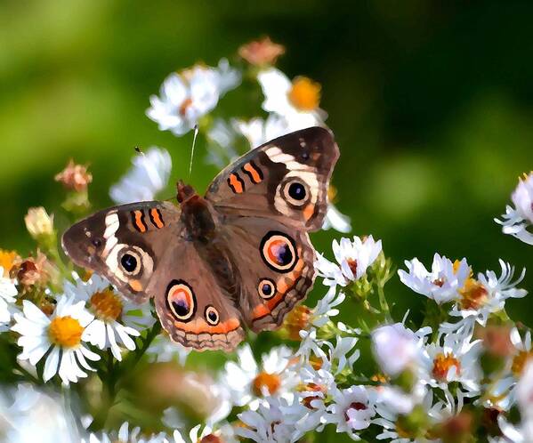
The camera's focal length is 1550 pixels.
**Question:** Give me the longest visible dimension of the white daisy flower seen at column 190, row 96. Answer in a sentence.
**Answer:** I'd say 1.9 centimeters.

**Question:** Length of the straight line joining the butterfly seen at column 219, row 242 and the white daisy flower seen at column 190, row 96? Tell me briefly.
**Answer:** 4.4 centimeters

